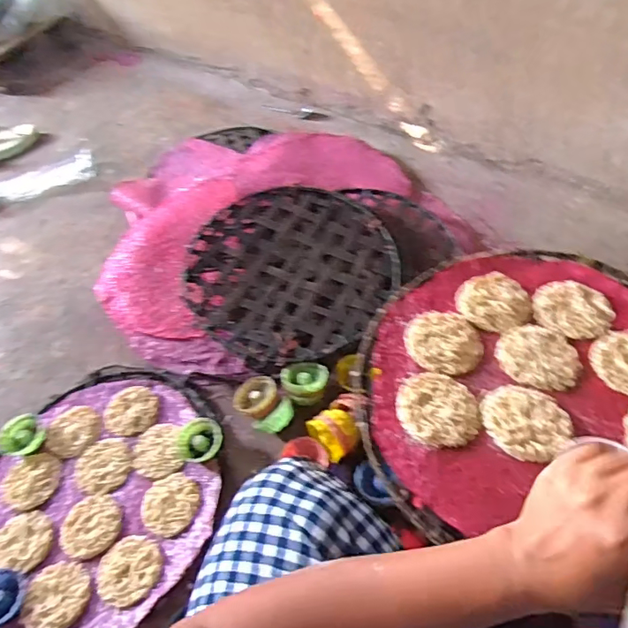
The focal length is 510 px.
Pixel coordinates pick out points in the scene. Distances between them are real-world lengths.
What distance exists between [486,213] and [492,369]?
573 mm

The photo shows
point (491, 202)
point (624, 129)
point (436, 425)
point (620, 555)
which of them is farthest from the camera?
point (491, 202)

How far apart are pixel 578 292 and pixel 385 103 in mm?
757

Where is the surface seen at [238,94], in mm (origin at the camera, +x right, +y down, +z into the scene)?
(-208, -610, 1388)

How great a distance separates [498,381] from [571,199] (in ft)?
2.01

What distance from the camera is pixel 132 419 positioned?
0.78 m

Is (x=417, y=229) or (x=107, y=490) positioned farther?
(x=417, y=229)

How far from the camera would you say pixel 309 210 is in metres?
0.93

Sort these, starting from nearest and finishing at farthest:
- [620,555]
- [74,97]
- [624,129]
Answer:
1. [620,555]
2. [624,129]
3. [74,97]

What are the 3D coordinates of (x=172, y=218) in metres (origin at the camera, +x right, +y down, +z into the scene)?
(-0.275, -0.187, 0.985)

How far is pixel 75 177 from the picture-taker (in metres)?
1.20

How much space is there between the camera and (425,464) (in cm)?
47.9

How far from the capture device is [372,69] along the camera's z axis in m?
1.12

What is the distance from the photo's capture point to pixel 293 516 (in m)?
0.52

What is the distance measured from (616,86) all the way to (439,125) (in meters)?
0.35

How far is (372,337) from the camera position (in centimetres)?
57.0

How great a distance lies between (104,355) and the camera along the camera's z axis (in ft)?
2.89

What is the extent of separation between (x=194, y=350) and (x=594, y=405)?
58.4 centimetres

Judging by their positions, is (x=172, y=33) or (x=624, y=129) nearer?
(x=624, y=129)

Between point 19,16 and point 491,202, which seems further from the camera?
point 19,16

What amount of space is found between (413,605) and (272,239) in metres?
0.68

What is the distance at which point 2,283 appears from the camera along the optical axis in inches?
40.39

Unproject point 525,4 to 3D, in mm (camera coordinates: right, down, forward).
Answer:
(362, -530, 838)
